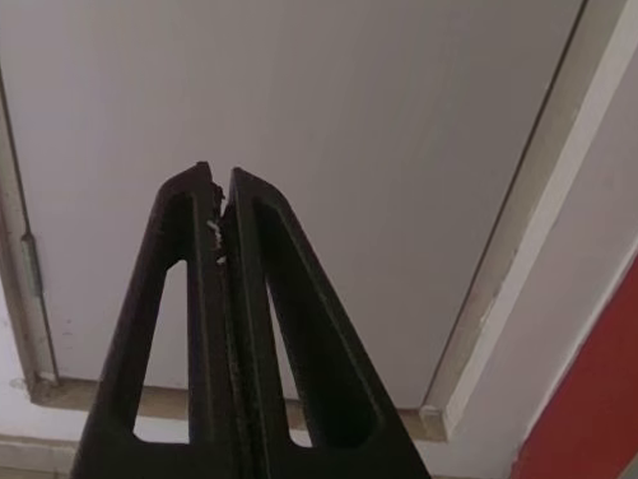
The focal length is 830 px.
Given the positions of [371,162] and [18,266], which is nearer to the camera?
[371,162]

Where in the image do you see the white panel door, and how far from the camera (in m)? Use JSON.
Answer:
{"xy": [284, 17], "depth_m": 0.719}

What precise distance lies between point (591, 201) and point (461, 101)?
0.16 meters

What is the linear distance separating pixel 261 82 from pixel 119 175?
19.1 cm

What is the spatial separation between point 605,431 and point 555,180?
0.878 ft

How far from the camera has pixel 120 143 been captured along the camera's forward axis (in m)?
0.82

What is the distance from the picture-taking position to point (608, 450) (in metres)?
0.91

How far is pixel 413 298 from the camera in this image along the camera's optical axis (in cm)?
100.4

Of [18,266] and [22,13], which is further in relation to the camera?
[18,266]

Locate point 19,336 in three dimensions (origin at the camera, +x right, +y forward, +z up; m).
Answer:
(-0.380, 1.011, -0.123)

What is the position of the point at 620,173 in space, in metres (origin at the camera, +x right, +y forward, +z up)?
(0.266, 0.817, 0.061)

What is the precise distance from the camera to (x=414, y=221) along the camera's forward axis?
908 millimetres

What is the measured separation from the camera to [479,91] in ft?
2.58

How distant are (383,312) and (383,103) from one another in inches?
12.23

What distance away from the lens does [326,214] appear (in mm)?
898

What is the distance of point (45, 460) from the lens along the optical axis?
1.21 metres

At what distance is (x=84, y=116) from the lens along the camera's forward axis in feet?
2.59

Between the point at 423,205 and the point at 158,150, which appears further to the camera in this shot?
the point at 423,205
